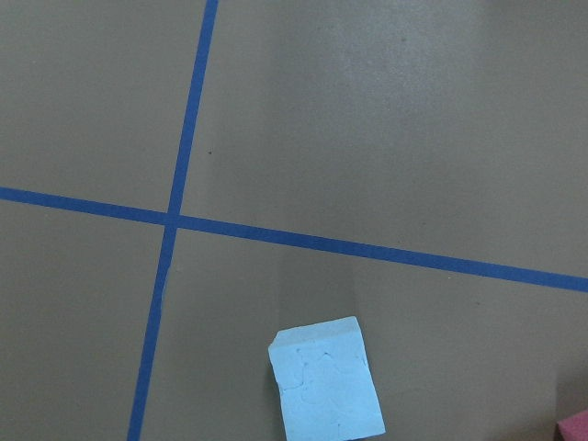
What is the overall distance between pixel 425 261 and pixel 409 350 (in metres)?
0.066

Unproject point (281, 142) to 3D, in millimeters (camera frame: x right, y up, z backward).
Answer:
(-10, 58, -325)

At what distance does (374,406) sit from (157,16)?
32.8 centimetres

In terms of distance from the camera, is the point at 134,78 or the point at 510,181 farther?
the point at 134,78

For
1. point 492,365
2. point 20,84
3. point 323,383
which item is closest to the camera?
point 323,383

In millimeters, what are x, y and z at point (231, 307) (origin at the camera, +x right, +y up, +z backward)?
(-47, -67, -321)

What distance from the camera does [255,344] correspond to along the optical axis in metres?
0.318

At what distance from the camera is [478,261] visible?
308mm

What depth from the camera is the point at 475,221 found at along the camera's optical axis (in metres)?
0.310

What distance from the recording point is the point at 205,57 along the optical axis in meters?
0.333

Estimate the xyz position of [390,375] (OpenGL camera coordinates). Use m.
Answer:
(0.070, -0.114, -0.309)

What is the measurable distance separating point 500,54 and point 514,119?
0.165 ft

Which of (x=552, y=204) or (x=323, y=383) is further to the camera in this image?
(x=552, y=204)

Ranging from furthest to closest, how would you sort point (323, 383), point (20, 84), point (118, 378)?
point (20, 84), point (118, 378), point (323, 383)

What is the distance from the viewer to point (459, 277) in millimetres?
309

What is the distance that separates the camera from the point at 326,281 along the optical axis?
1.037 ft

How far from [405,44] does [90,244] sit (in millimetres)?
289

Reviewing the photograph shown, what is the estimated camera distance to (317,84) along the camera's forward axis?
0.325 metres

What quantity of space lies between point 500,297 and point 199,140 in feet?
0.829

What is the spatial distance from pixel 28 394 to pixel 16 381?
0.014 meters

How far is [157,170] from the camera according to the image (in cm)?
33.2

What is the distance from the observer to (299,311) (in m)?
0.316

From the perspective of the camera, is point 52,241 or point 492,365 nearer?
point 492,365
